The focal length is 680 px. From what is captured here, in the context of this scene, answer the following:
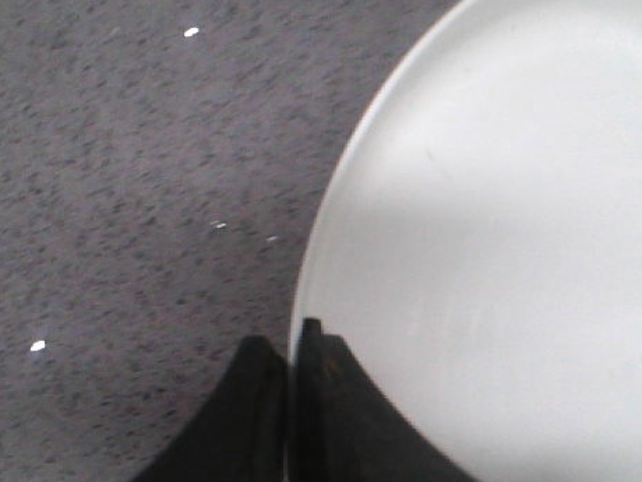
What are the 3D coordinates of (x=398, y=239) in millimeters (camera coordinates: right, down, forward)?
(19, 0, 166)

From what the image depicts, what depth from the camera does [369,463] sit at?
0.078 meters

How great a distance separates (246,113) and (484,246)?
15.9 cm

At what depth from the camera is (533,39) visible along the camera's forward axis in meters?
0.173

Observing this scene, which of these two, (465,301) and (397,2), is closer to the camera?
(465,301)

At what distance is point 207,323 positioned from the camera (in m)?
0.274

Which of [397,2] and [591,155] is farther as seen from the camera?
[397,2]

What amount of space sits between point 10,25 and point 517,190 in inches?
9.90

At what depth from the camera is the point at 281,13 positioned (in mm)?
318

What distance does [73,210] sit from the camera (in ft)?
0.938

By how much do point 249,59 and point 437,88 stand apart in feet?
0.535

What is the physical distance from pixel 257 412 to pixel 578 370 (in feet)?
0.393

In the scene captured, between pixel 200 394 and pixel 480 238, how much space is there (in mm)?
140

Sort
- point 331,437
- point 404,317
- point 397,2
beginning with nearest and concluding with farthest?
1. point 331,437
2. point 404,317
3. point 397,2

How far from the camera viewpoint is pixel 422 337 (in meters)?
0.169

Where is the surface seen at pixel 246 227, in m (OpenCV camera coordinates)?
(-0.031, -0.006, 0.287)

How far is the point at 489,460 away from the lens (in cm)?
17.6

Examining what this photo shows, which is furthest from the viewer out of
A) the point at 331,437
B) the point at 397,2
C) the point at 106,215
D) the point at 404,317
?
the point at 397,2

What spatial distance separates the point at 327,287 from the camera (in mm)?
159

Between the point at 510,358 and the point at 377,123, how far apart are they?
69 mm

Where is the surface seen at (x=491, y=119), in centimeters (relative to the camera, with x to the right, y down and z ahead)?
(4.2, -3.0, 17.3)

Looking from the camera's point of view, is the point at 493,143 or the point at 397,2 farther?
the point at 397,2

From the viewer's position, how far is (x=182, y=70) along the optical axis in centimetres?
30.7
